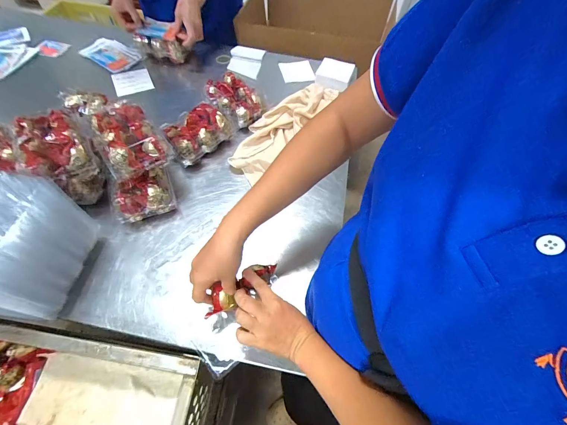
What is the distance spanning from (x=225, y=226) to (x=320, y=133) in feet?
0.568

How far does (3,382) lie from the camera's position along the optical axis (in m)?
0.467

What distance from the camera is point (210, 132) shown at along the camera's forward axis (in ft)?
2.036

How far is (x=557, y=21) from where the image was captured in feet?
0.525

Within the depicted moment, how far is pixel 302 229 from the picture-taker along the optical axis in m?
0.588

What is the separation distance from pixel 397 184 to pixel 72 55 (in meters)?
0.957

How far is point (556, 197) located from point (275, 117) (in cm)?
61.9

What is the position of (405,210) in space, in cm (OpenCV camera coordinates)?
(10.2, -0.2, 22.6)

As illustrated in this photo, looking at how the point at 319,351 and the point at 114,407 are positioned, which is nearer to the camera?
the point at 319,351

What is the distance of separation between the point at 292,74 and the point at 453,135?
75.1 cm

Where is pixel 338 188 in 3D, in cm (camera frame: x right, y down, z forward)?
(12.4, -5.5, 61.0)

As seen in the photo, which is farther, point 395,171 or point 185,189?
point 185,189

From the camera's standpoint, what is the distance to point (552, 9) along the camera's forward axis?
6.36 inches

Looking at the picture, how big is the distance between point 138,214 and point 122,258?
0.089m

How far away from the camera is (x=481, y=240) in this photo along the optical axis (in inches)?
6.74

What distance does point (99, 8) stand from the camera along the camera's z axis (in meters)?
1.029

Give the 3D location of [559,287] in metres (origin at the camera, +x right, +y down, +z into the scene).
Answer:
(0.143, 0.039, 0.140)

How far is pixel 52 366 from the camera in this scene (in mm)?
500

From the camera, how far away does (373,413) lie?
275 millimetres

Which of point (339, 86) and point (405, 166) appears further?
point (339, 86)

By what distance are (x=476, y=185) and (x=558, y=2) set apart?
4.46 inches

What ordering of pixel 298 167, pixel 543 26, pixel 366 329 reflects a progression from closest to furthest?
pixel 543 26 → pixel 366 329 → pixel 298 167

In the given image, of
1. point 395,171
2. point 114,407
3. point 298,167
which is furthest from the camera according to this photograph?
point 114,407
